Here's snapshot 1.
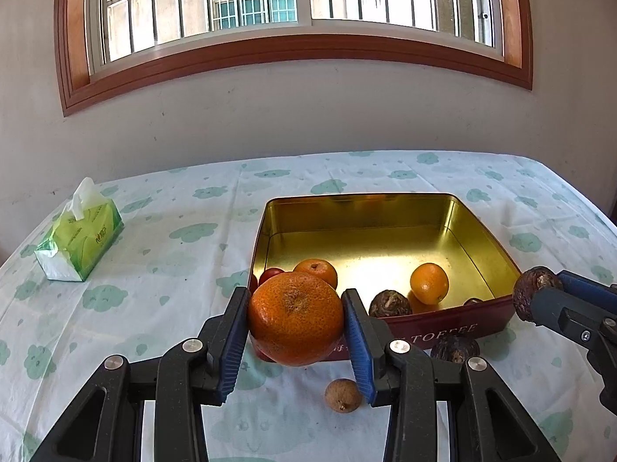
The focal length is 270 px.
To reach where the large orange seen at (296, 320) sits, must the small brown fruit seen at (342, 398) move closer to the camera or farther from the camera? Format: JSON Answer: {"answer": "closer"}
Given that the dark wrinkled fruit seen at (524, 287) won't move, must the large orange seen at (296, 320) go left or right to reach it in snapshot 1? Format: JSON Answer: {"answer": "right"}
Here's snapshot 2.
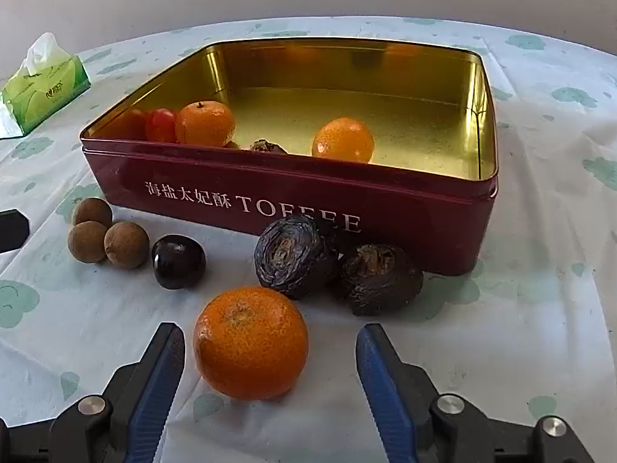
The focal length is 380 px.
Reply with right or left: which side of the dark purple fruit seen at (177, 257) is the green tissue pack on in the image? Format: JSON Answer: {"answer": "left"}
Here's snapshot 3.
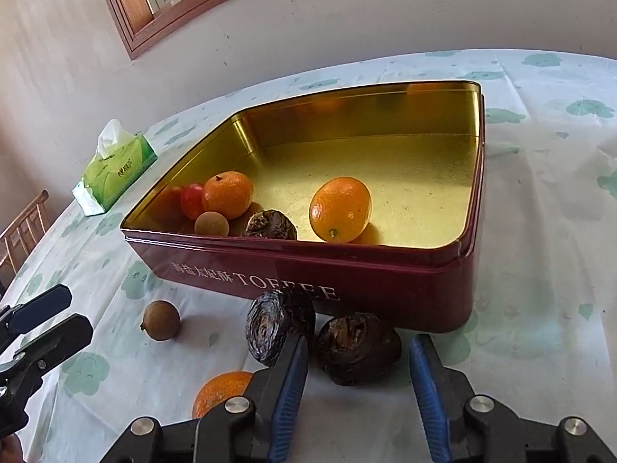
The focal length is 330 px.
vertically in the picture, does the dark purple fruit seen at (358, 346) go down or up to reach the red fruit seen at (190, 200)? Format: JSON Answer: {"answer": "up"}
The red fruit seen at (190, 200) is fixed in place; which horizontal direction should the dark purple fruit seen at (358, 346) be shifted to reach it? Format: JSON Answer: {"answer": "left"}
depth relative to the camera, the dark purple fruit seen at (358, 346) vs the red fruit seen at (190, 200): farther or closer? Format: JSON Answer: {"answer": "closer"}
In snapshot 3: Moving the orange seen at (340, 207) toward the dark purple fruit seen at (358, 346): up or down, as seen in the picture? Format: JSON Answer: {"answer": "down"}
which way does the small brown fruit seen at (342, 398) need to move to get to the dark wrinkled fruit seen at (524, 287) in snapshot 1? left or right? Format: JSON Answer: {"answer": "right"}
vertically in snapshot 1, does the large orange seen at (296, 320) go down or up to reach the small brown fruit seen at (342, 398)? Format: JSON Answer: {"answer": "down"}
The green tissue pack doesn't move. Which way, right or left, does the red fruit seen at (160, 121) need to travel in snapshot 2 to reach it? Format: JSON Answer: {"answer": "left"}
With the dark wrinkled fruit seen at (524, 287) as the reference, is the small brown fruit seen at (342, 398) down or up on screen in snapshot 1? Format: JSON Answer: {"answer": "down"}
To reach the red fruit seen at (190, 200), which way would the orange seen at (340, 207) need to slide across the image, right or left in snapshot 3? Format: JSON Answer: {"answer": "left"}
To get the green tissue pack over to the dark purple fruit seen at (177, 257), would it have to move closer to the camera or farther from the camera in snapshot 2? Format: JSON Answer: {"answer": "closer"}
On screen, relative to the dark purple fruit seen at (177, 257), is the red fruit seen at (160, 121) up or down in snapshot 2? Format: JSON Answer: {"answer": "up"}
